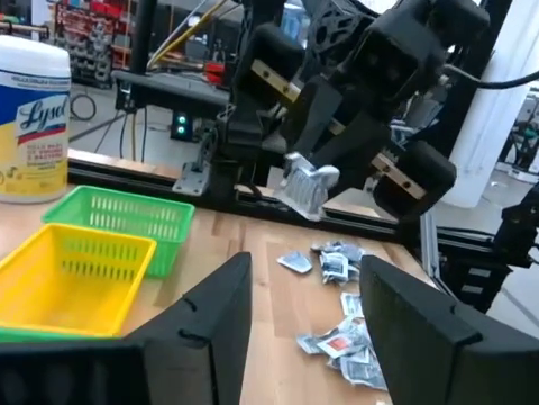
how much do we translate the arm in the plane at right angles to the fingers to target the yellow bin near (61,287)
I'd say 23.4 centimeters left and 15.1 centimeters down.

remaining fingertip advance to the yellow bin?
About 22.4 centimeters, forward only.

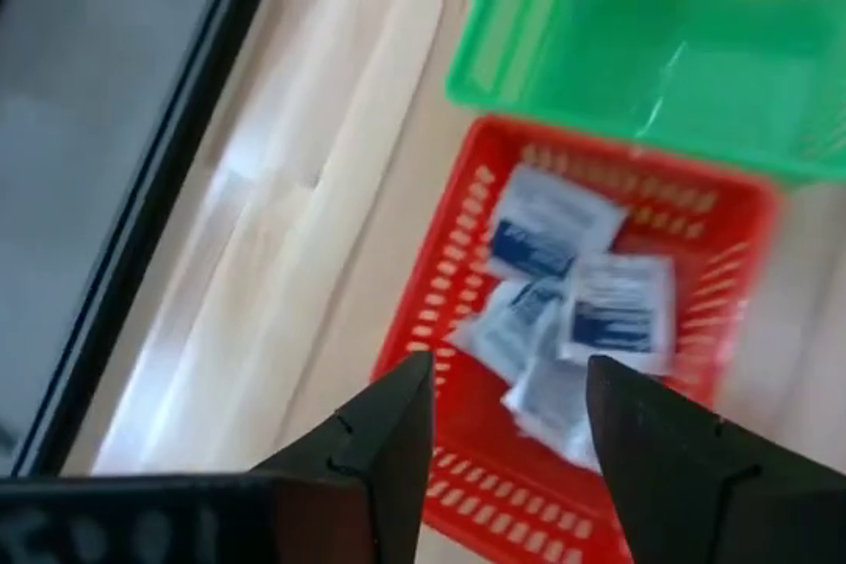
how much do we translate the arm in the plane at right angles to the fingers to target the small red plastic bin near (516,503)
I'd say 1.0 centimeters right and 10.0 centimeters down.

remaining fingertip advance to the white packet near (558,221)?
About 11.9 centimeters, forward only.

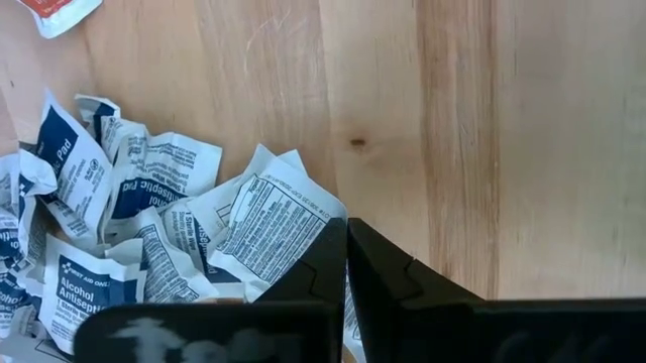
how much do we translate the arm in the plane at right angles to the fingers to target the white packet strip near (68,149)
I'd say 10.2 centimeters left and 2.4 centimeters up.

remaining fingertip advance to the white packet strip near (68,149)?
About 1.7 centimeters, forward only.

